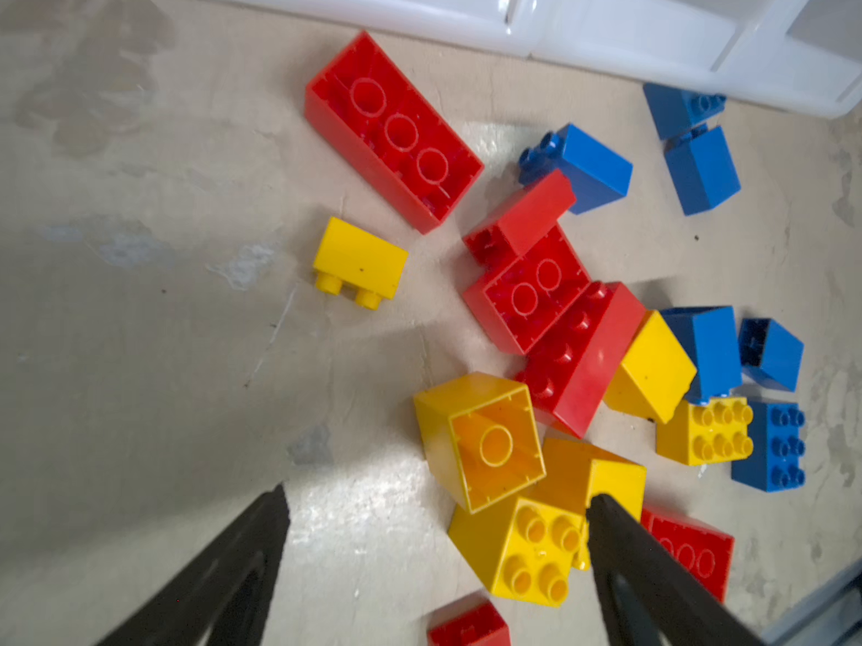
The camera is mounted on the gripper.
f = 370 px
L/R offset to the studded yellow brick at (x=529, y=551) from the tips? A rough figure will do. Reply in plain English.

For the studded yellow brick at (x=529, y=551): 33 millimeters right.

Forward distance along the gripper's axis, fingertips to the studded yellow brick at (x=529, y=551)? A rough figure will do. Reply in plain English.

Looks like 20 millimeters.

